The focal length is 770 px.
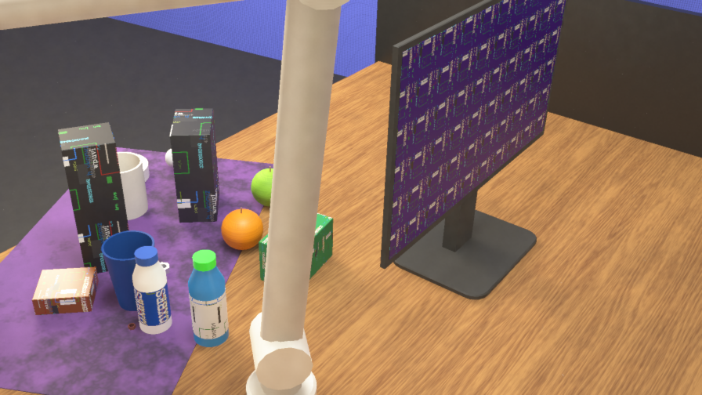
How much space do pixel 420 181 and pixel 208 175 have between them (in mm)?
411

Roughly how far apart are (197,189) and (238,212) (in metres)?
0.099

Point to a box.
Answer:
(94, 188)

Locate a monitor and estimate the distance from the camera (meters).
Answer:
(464, 138), 1.106 meters

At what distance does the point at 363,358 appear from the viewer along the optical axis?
105.5cm

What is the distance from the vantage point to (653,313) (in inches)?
45.33

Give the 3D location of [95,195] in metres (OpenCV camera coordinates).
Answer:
(-0.375, -0.003, 1.127)

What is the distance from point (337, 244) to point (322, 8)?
2.127 feet

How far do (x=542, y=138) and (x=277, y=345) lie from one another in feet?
3.069

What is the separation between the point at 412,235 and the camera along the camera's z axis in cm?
107.1

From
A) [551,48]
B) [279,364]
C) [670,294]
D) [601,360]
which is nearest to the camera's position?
[279,364]

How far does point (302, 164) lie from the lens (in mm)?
775

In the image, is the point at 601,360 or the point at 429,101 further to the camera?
the point at 601,360

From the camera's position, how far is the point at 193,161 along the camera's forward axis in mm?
1259

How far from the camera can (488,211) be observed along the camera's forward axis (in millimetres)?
1378

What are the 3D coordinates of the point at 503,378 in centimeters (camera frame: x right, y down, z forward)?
(20.4, 24.2, 103.0)

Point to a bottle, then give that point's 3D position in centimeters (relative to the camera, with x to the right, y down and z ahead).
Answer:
(208, 301), at (-19.0, 13.8, 102.1)

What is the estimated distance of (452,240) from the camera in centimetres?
124.7

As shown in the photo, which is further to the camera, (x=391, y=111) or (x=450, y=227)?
(x=450, y=227)

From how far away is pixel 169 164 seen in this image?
1.458 metres
